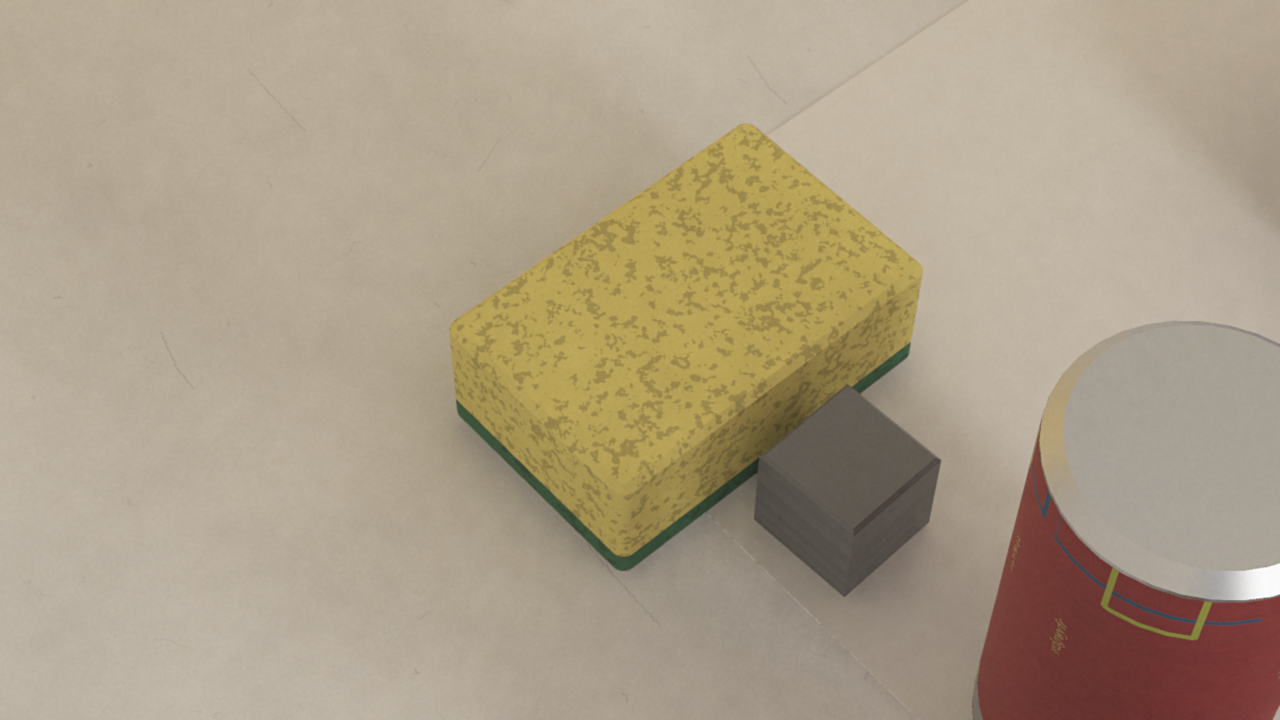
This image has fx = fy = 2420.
(1) How far is the block near [845, 489] from the sponge near [682, 341]?
[1] 12in
[2] 2in
[3] 7in
[4] 4in
Solution: [2]
(2) For this image, determine the depth of the block near [845, 489].
[1] 11in
[2] 23in
[3] 99in
[4] 47in
Solution: [2]
(3) how far is it point [992, 691] to point [1012, 127]
[1] 17in
[2] 8in
[3] 4in
[4] 2in
Solution: [2]
